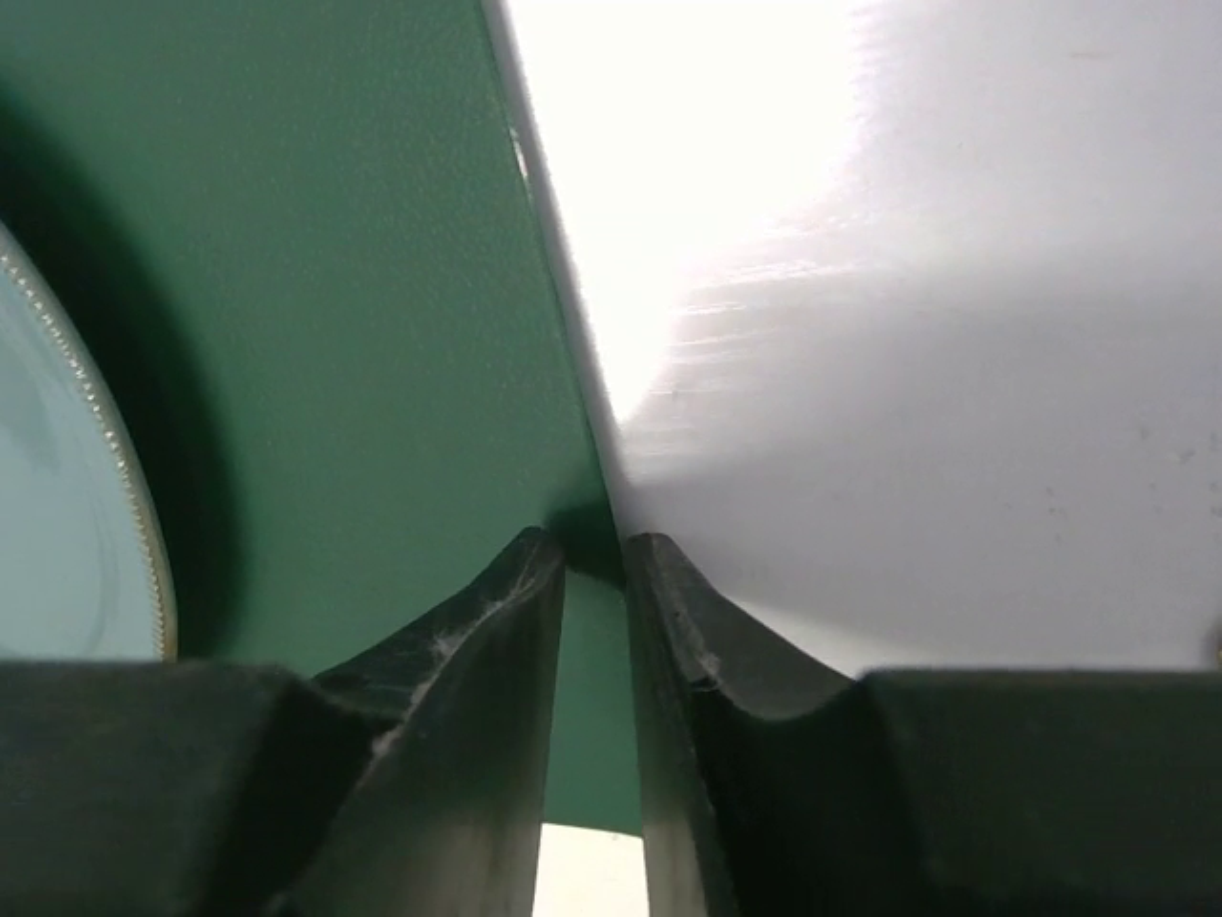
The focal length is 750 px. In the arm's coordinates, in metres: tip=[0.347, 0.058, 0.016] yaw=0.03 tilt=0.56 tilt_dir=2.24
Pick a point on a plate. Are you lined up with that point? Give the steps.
Plate: at (86, 593)
Spot straight below the gripper: (601, 536)
Gap right in the picture ~ -0.151 m
Gap up in the picture ~ -0.045 m
Picture right, in the arm's axes = (cos(yaw), sin(yaw)) = (cos(0.03), sin(0.03)) = (1.000, 0.030)
Picture up, in the arm's axes = (-sin(yaw), cos(yaw)) = (-0.030, 1.000)
Move = gap right * picture right + gap up * picture up = -0.151 * (1.000, 0.030) + (-0.045) * (-0.030, 1.000) = (-0.150, -0.050) m
Goal = tip + move = (0.347, 0.058) + (-0.150, -0.050) = (0.197, 0.008) m
Length of the move = sqrt((-0.150)**2 + (-0.050)**2) = 0.158 m
Lined up (within 0.02 m)? 0.158 >= 0.02, so no
